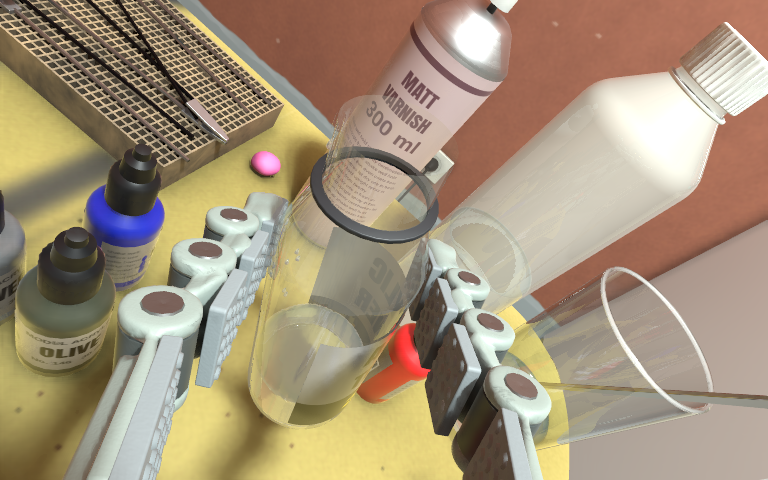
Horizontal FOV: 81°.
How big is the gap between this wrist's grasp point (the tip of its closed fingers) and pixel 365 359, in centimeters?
3.4

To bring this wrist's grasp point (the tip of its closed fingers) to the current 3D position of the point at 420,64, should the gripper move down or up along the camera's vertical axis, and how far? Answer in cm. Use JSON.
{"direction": "up", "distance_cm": 9.3}

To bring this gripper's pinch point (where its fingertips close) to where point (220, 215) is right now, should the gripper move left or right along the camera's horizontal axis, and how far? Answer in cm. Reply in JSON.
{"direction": "left", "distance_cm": 3.4}

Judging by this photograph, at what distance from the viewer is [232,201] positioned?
290 millimetres

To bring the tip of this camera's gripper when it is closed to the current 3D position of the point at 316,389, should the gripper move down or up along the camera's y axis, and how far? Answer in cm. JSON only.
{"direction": "down", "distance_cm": 4.6}

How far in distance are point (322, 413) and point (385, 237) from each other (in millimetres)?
106

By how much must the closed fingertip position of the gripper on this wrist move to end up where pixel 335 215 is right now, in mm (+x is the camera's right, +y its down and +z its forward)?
(0, -16, -34)

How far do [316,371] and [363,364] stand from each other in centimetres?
1.7

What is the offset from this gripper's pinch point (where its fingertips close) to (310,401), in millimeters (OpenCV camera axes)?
(-16, 54, 25)

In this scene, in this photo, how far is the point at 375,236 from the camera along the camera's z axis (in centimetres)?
11.4

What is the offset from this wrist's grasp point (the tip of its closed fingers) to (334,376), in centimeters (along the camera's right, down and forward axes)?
(-0.5, 3.9, 1.0)

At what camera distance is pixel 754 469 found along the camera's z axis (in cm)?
59.8

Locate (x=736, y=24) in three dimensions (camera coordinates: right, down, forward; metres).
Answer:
(0.621, -0.380, 0.787)

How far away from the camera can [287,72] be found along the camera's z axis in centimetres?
121.7

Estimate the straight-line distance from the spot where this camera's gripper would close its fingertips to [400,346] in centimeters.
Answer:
9.7

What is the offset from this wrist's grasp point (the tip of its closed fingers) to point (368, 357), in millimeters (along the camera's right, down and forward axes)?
(7, 32, 7)

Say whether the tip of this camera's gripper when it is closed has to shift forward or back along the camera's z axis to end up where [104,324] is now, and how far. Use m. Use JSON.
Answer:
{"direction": "forward", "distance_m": 0.025}

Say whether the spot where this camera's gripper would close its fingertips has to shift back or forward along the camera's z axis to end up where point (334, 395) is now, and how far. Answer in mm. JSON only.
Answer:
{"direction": "forward", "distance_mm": 25}

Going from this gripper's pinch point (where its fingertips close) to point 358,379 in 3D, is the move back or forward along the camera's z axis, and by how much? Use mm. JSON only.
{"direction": "forward", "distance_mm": 24}

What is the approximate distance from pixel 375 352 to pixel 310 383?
2.7 centimetres
